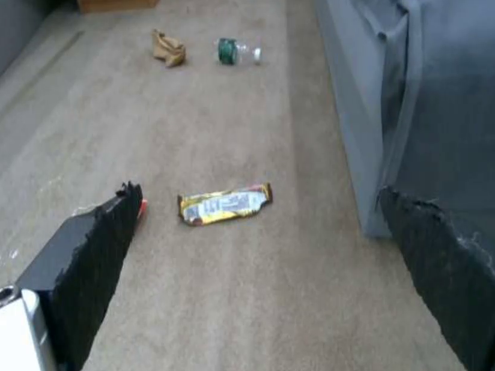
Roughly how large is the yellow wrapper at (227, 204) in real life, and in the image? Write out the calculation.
True size ≈ 20.1 cm
Endpoints: (179, 212), (272, 198)
Size in pixels = sqrt((272 - 179)^2 + (212 - 198)^2) = 94 px
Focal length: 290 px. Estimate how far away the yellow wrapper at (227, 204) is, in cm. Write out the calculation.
Depth = focal length * true size / size in pixels = 290 * 20.1 / 94 = 62.0 cm
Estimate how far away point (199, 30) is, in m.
1.261
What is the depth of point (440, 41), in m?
0.310
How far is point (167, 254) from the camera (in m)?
0.577
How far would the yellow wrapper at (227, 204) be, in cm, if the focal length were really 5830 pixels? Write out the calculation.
Depth = focal length * true size / size in pixels = 5830 * 20.1 / 94 = 1246.6 cm
